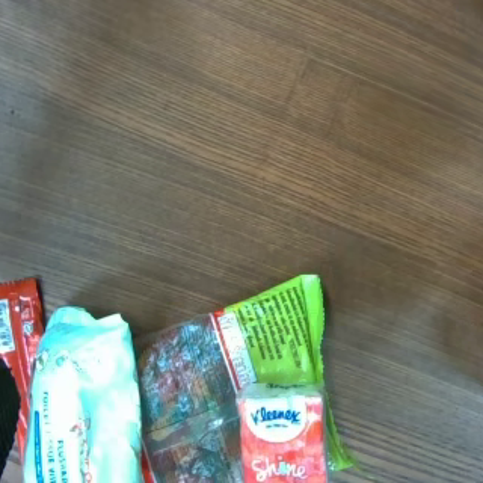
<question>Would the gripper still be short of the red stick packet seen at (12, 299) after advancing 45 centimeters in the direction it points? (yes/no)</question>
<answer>No</answer>
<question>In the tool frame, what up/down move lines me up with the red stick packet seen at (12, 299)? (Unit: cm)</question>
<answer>down: 11.5</answer>
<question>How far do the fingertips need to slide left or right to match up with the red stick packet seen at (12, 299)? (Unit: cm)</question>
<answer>left: 16.0</answer>
